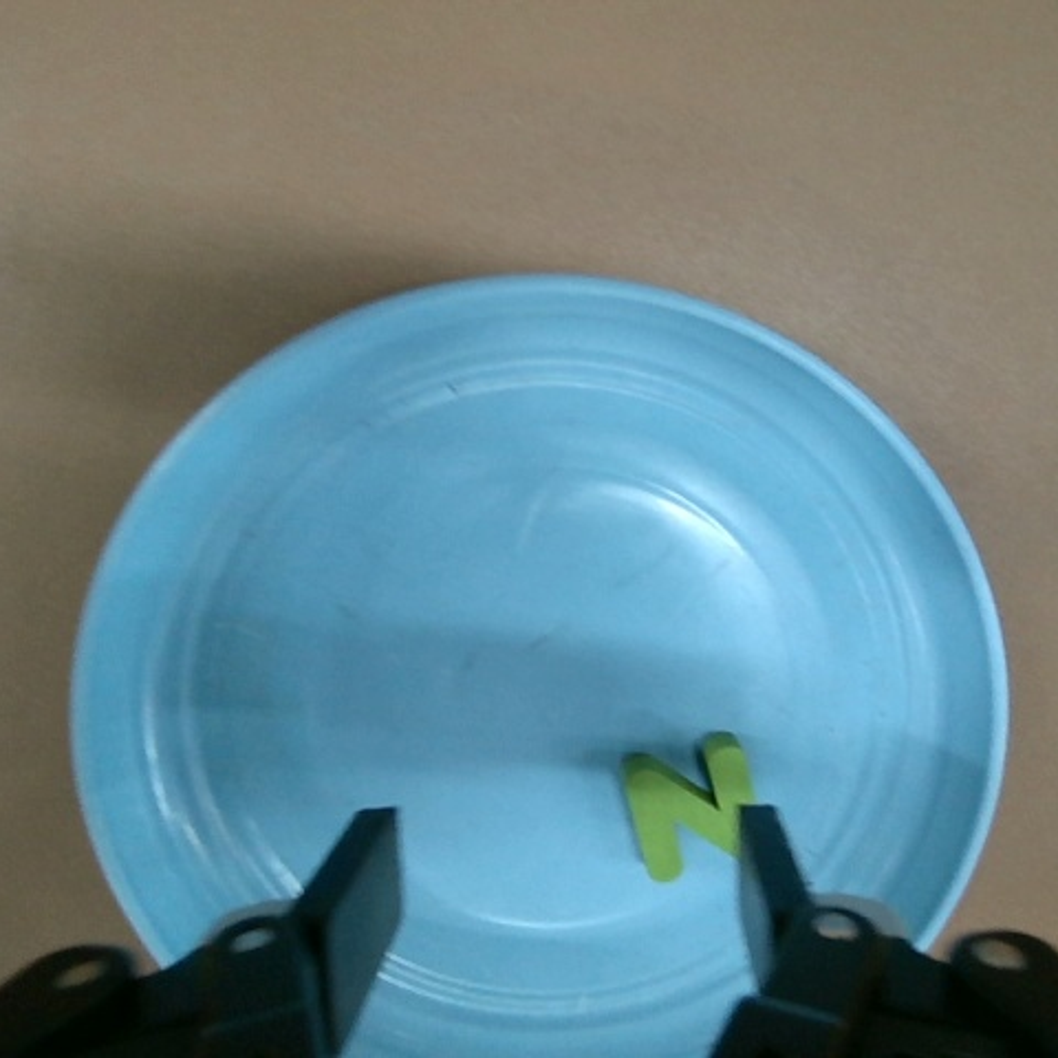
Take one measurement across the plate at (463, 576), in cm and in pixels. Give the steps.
Physical size ~ 19.3 cm
Edge pixels: (76, 667), (1006, 667)
Size in the image = 1006 - 76 = 930 px
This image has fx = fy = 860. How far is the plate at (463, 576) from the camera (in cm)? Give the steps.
Distance from the camera = focal length * physical size / size in the image = 860 * 19.3 / 930 = 17.8 cm
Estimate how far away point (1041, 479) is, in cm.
20.1
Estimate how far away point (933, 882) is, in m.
0.193
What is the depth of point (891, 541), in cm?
18.4
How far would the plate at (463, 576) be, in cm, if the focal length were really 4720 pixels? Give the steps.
Distance from the camera = focal length * physical size / size in the image = 4720 * 19.3 / 930 = 98.0 cm
